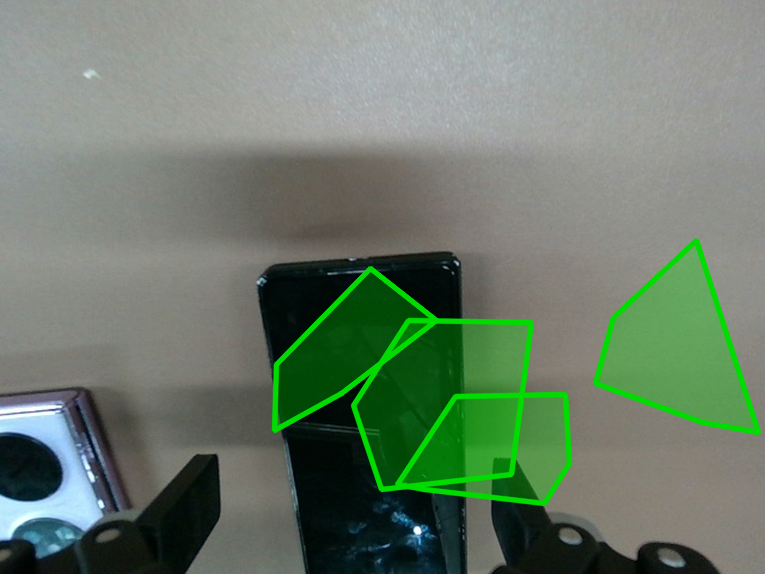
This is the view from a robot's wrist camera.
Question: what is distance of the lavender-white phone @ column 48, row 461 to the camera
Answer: about 17.5 cm

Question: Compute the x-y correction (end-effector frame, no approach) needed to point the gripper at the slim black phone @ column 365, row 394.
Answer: right: 0.3 cm; up: 2.4 cm

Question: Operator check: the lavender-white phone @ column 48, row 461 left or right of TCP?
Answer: left

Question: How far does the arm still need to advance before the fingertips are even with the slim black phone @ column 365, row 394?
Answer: about 0.6 cm

